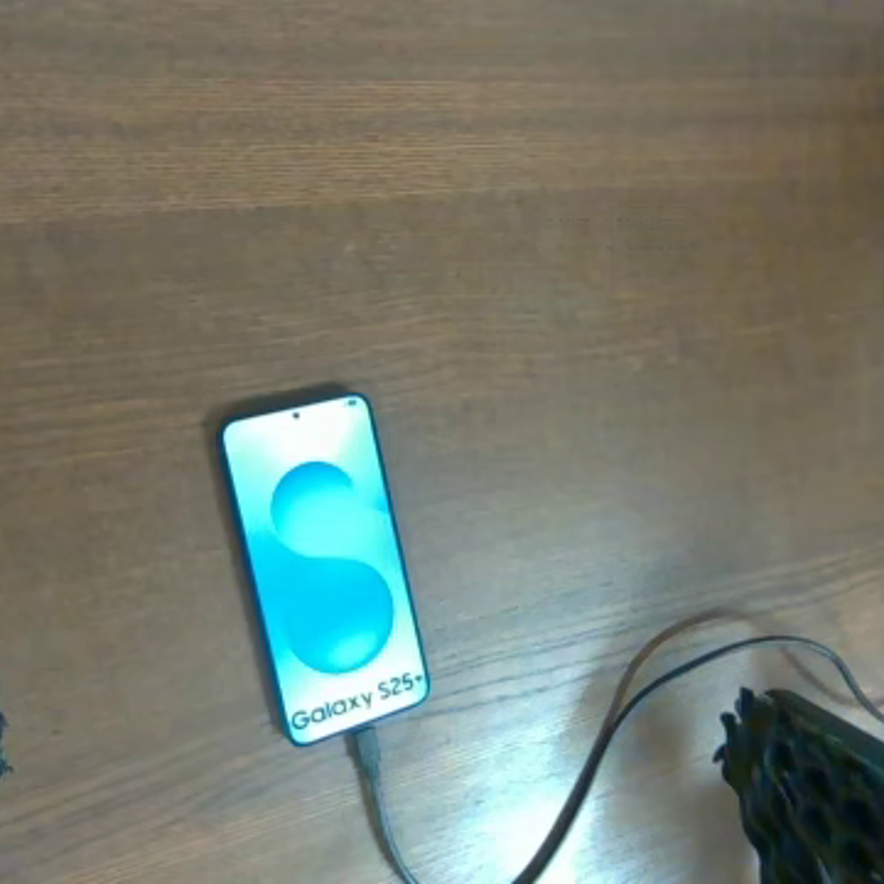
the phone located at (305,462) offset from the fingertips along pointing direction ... 26.3 centimetres
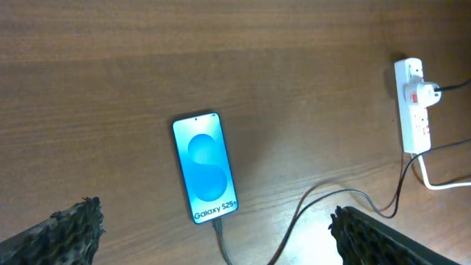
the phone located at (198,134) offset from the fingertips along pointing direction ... 26.3 centimetres
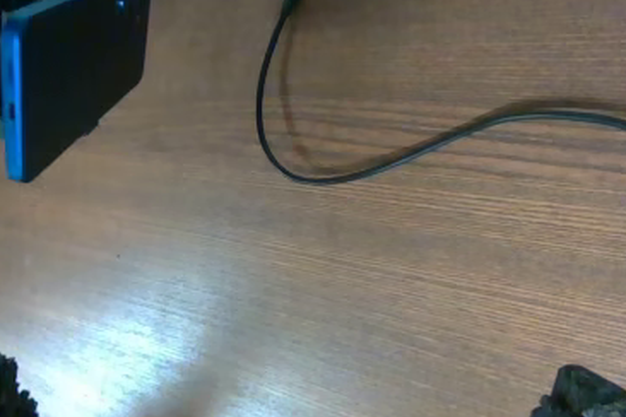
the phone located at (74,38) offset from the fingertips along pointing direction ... 18.6 centimetres
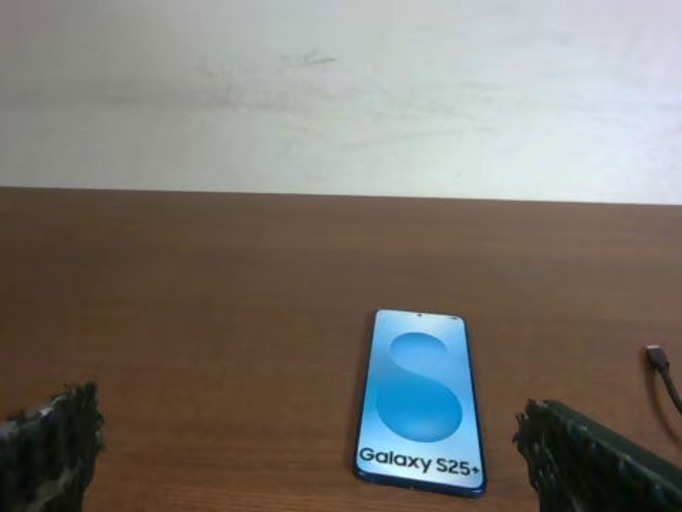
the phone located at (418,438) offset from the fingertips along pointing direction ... 13.6 centimetres
